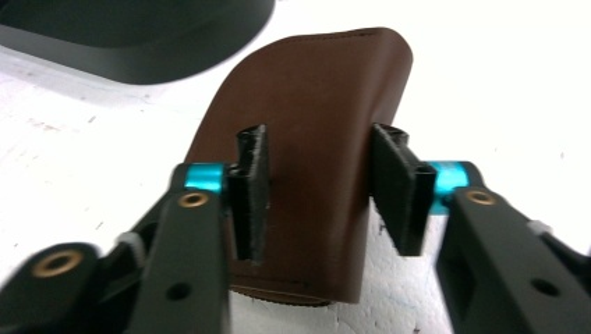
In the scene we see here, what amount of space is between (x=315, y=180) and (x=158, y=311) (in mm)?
65

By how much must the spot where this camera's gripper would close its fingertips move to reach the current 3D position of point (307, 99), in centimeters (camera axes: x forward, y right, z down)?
(1.3, -0.4, -3.4)

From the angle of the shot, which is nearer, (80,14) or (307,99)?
(307,99)

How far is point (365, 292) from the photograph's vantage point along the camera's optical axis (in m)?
0.113

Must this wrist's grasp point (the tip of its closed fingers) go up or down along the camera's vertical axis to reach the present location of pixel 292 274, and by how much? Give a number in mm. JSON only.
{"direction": "down", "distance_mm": 27}

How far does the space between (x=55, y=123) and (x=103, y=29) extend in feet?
0.326

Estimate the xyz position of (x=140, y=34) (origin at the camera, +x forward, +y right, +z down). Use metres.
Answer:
(0.236, -0.122, -0.104)

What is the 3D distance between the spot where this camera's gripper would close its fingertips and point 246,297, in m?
0.052

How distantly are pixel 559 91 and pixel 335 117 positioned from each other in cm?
12.0

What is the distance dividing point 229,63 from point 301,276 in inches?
6.10

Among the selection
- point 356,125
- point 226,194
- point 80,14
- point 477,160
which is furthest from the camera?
point 80,14

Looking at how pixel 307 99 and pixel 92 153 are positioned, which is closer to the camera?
pixel 307 99

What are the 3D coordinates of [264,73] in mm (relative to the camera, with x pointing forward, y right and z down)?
(152, -16, -47)

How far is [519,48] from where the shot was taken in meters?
0.166

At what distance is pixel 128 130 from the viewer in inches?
7.16

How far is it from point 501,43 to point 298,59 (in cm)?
11.9

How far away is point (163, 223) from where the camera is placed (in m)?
0.065

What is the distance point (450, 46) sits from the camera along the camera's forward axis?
0.175m

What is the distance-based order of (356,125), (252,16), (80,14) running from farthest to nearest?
(80,14)
(252,16)
(356,125)

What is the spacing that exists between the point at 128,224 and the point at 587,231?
193 mm

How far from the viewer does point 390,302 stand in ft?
0.362

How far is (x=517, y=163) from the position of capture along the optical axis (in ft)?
0.427

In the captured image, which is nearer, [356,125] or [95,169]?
[356,125]

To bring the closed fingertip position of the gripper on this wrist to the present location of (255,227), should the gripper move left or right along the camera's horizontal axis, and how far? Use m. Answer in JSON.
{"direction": "left", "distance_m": 0.020}

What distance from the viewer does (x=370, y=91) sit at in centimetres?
11.2

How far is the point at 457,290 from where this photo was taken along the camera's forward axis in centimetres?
7.0

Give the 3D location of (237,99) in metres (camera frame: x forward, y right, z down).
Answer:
(0.152, -0.029, -0.034)
